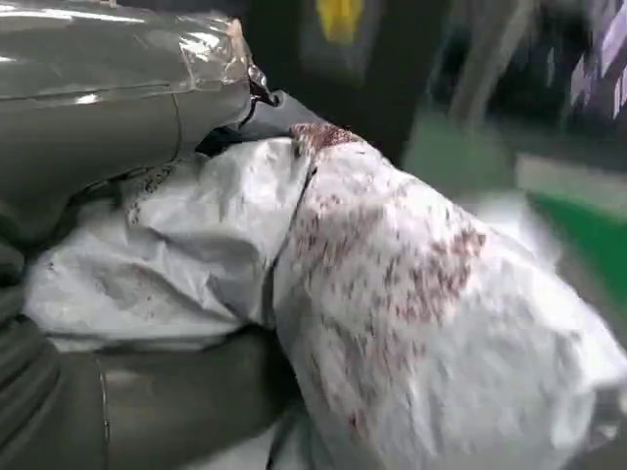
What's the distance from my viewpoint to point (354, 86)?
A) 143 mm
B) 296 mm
B)
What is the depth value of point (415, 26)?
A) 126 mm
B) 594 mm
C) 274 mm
C)
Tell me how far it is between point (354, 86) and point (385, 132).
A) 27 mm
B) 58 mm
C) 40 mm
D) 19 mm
C)
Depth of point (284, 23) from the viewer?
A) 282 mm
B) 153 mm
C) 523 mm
A)
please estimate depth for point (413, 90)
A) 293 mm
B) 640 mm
A)
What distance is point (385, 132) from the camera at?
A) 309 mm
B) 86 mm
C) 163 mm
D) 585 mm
A)
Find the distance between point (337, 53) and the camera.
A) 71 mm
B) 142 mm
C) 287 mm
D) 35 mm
C)
